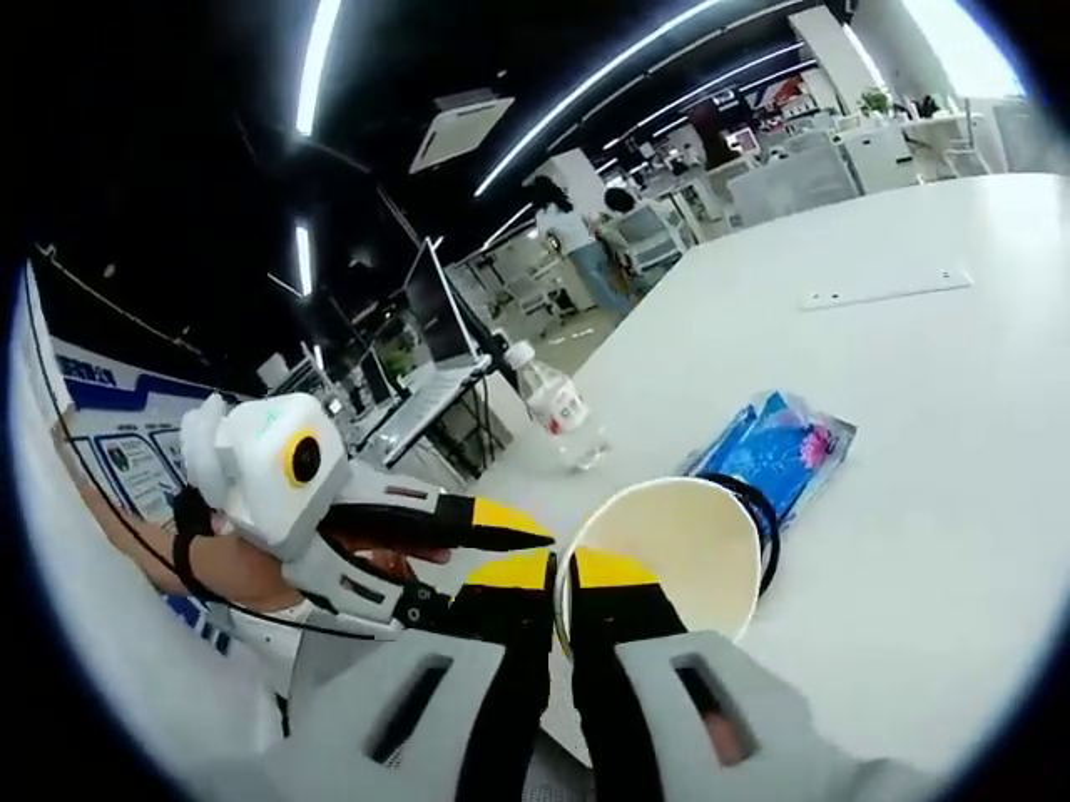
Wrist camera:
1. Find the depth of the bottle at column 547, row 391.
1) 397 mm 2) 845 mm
1) 397 mm
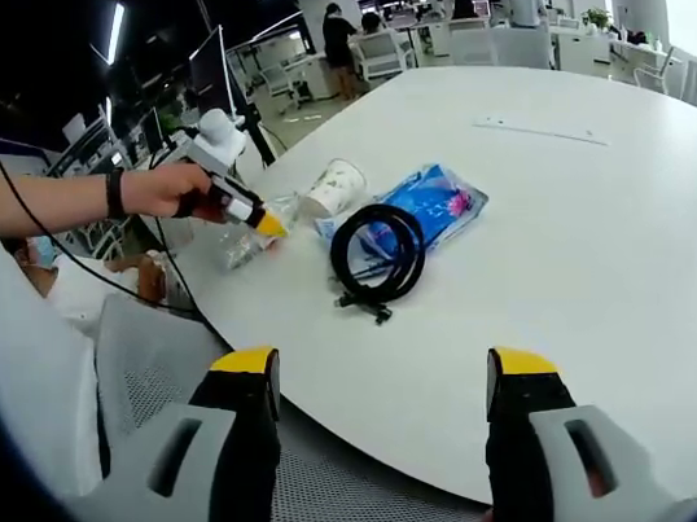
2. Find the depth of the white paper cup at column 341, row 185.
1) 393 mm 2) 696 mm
1) 393 mm
